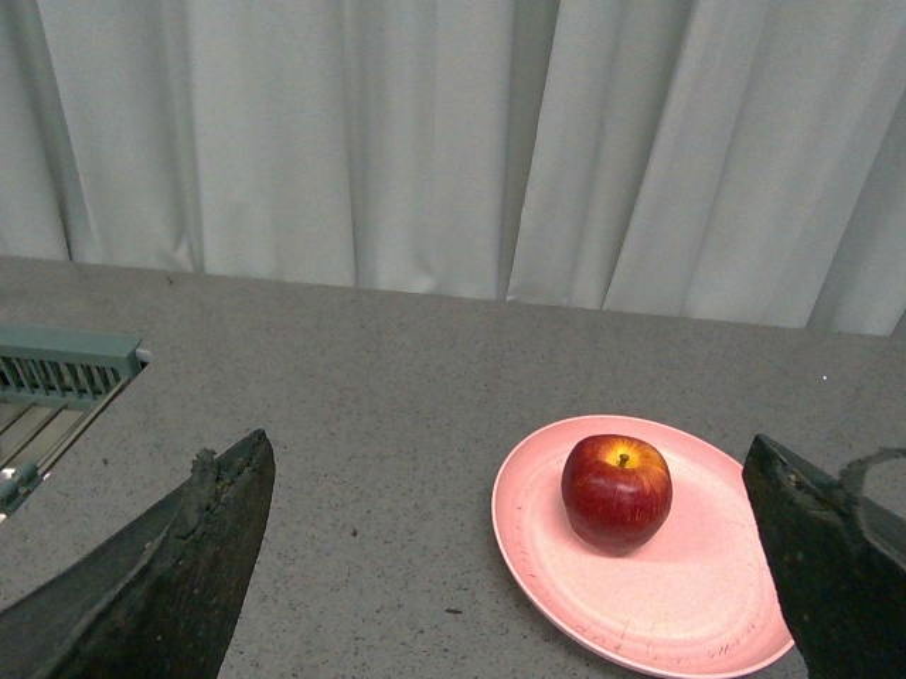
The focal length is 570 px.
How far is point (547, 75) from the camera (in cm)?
58.7
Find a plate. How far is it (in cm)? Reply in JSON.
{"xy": [680, 601], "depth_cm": 38.6}
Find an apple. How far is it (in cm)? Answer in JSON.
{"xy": [616, 490], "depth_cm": 37.9}
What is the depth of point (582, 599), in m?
0.384
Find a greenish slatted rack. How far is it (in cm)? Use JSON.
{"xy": [57, 384], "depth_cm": 60.8}
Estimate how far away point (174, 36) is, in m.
0.623
